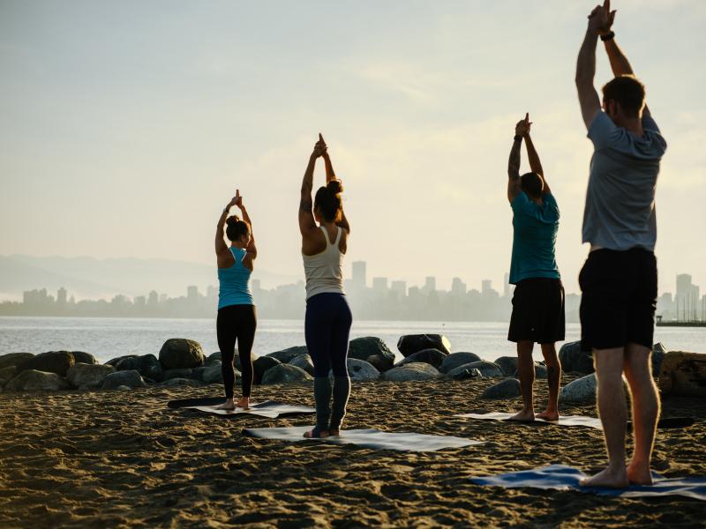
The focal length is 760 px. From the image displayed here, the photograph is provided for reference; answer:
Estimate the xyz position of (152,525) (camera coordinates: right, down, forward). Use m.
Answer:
(-0.99, 1.29, 3.76)

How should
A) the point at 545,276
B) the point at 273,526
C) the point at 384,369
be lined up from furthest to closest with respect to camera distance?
the point at 384,369 > the point at 545,276 > the point at 273,526

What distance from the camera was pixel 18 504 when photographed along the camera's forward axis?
14.0ft

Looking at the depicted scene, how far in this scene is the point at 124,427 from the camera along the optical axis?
278 inches

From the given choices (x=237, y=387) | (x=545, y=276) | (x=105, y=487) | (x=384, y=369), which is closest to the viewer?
(x=105, y=487)

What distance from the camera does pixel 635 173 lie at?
13.5ft

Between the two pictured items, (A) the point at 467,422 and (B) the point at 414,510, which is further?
(A) the point at 467,422

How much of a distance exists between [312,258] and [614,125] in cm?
268

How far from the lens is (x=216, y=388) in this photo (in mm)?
12125

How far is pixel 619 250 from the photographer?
13.3 ft

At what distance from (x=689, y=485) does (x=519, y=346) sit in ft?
8.80

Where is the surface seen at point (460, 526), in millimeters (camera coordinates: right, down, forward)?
(501, 1226, 3557)

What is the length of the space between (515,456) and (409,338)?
13.3 metres

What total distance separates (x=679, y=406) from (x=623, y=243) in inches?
197

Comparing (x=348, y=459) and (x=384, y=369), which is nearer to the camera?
(x=348, y=459)

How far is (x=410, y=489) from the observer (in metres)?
4.30

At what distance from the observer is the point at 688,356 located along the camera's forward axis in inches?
344

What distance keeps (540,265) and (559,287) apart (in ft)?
1.01

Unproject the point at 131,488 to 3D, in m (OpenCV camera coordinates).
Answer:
(-1.34, 1.35, 4.59)

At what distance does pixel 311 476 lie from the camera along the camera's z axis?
470 centimetres

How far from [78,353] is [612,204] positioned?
14.7 meters

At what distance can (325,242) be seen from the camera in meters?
5.99

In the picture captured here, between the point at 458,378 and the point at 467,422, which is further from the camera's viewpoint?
the point at 458,378
